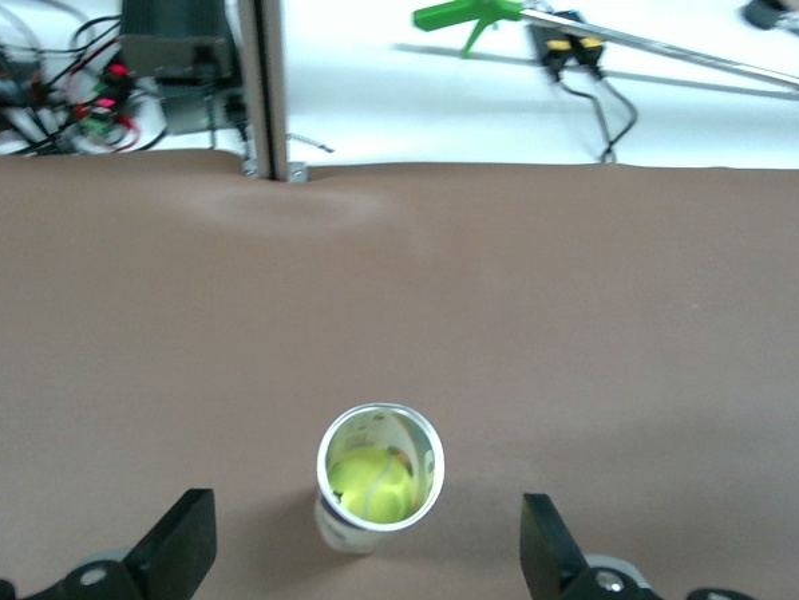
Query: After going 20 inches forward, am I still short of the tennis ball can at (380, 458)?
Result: no
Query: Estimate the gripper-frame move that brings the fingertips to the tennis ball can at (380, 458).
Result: 0.2 inches to the left, 2.1 inches down and 8.3 inches forward
